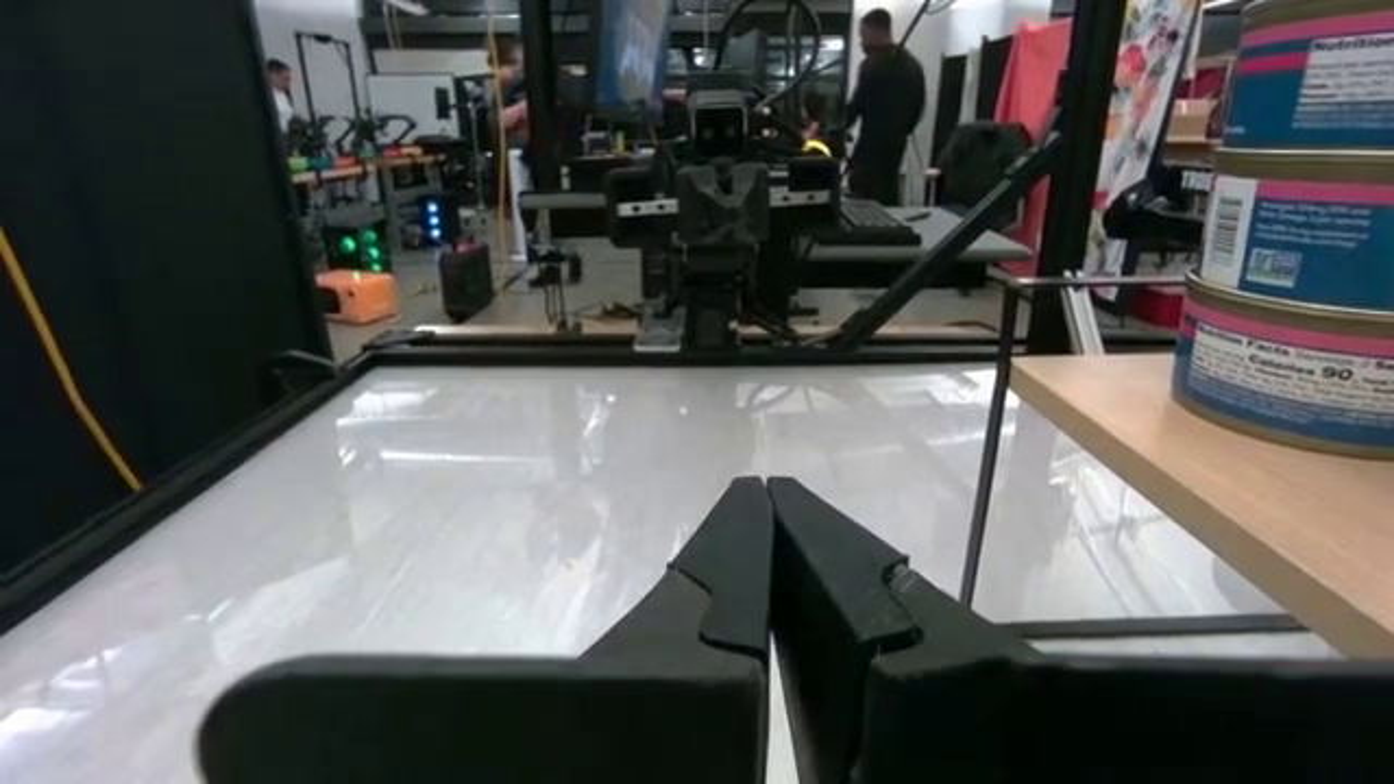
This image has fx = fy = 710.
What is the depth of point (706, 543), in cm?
8.2
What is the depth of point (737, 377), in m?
0.763
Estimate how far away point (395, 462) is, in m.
0.578
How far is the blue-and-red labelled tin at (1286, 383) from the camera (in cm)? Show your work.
Physical size: about 4.2 cm
Edges: (1276, 440), (1302, 306)
Size in the image = sqrt((1302 - 1276)^2 + (440 - 306)^2) = 136 px
Depth = focal length * physical size / size in the image = 710 * 4.2 / 136 = 21.9 cm
